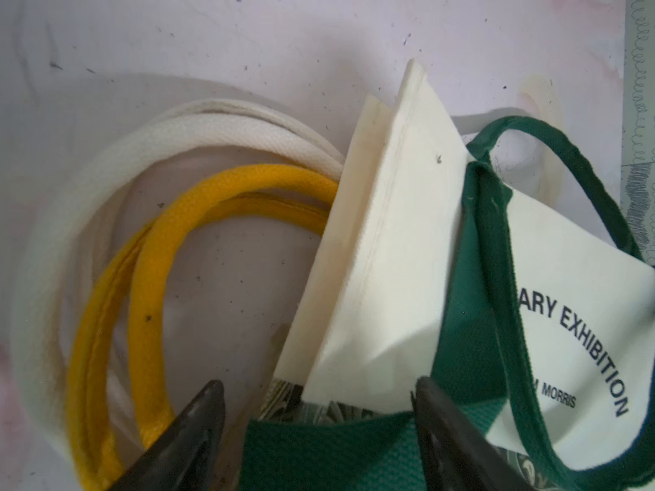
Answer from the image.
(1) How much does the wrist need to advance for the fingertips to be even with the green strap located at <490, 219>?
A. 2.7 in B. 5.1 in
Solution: A
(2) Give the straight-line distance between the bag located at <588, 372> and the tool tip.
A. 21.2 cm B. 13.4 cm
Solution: A
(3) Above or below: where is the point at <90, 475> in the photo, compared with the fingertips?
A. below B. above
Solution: A
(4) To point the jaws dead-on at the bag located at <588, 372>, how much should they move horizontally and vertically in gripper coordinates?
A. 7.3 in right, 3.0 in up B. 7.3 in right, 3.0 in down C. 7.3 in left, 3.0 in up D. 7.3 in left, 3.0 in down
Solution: B
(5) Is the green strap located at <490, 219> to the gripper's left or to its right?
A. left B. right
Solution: B
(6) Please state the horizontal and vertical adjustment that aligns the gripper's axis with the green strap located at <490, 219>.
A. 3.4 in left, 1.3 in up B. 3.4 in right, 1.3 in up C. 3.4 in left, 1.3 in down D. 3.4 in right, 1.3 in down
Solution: B
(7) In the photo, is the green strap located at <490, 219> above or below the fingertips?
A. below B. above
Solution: B
